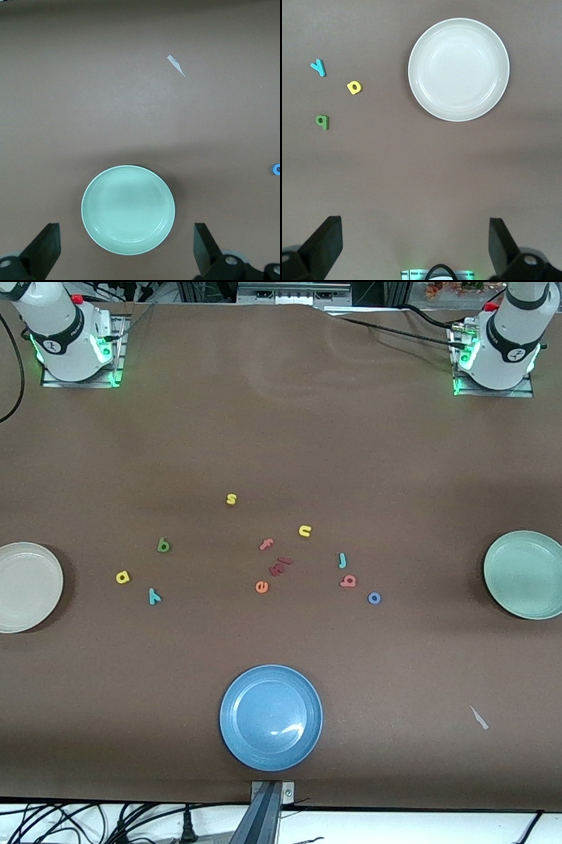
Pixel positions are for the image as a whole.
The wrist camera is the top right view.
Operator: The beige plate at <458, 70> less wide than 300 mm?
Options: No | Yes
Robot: Yes
